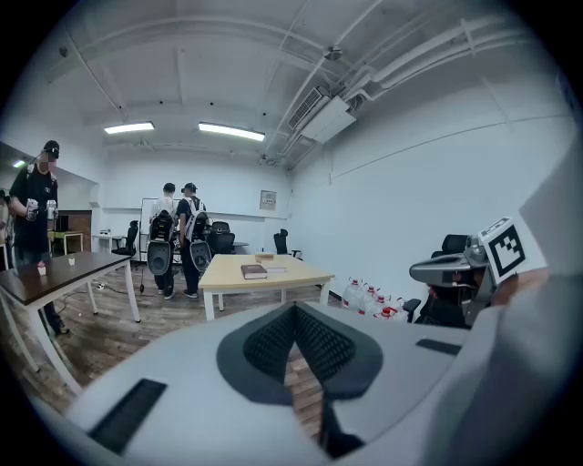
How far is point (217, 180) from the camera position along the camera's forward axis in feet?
10.47

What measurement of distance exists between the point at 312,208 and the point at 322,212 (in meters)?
0.36

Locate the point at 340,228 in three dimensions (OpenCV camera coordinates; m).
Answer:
(0.795, -0.087, 2.198)

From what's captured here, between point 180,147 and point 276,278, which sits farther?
point 180,147

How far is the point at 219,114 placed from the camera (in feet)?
6.63

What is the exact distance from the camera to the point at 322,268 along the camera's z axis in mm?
2543

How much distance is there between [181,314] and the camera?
1.25 metres

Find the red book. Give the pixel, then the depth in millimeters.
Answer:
[255,270], 937 millimeters

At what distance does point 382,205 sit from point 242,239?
10.855 feet

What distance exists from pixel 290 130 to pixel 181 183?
2.92 m

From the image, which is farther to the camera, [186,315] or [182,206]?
[182,206]

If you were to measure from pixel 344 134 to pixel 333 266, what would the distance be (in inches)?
94.64

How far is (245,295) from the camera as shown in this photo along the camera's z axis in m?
2.05

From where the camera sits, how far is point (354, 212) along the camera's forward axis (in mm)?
1944

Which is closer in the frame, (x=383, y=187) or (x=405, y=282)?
(x=405, y=282)

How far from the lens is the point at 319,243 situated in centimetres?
268.2

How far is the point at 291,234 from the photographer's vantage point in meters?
3.80

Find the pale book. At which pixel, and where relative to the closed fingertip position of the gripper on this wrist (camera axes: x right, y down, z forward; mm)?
(272, 268), offset (-164, 221, 968)

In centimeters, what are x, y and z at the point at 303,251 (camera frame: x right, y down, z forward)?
(27.3, 41.7, 321.2)
